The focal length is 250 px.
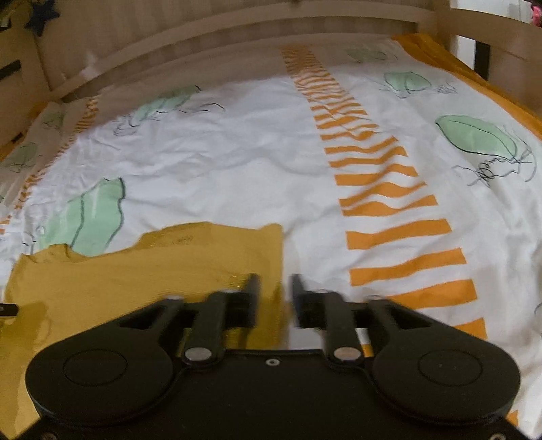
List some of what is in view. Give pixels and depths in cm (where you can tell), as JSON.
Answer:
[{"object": "garment", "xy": [142, 281], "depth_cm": 20.2}, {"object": "orange striped band", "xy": [382, 189]}]

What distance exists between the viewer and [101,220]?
29.4 centimetres

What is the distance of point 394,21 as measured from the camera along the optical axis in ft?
2.191

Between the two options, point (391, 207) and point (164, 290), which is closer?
point (164, 290)

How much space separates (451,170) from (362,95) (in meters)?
0.261

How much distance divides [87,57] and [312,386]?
141.2 centimetres

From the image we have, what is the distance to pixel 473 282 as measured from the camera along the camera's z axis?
147mm

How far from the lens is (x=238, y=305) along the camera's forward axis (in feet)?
0.307

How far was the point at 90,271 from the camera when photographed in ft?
0.729

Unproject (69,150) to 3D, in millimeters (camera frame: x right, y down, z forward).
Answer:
(-652, -229, 584)

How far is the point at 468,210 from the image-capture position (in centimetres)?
19.4

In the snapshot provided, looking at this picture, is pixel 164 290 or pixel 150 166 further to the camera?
pixel 150 166

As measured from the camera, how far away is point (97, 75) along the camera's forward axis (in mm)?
800

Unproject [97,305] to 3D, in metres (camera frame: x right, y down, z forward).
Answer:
(-0.168, 0.079, 0.189)

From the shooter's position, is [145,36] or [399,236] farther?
[145,36]

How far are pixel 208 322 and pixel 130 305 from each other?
0.159 metres

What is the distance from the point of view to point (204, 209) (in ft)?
0.871

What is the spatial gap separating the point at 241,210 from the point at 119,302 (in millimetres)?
150
